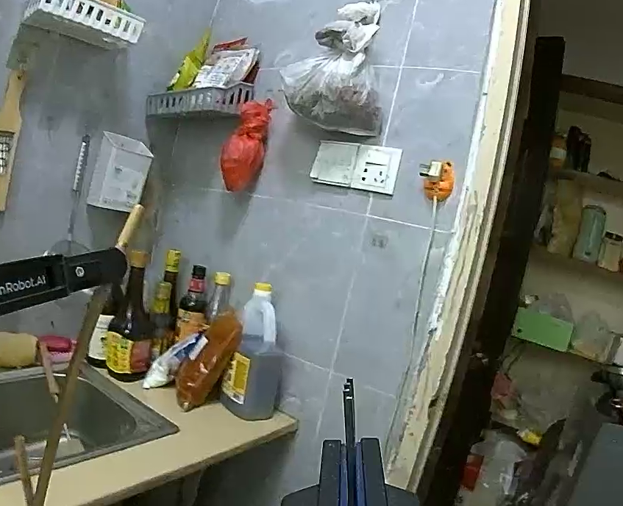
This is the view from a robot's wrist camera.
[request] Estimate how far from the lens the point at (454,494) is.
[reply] 1.408 m
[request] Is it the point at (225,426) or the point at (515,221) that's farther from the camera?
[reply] the point at (515,221)
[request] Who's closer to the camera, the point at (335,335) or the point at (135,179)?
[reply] the point at (335,335)
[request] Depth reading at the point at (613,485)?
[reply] 0.786 m
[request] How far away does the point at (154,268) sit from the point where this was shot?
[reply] 1.095 m
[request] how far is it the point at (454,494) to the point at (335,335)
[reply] 1.029 m
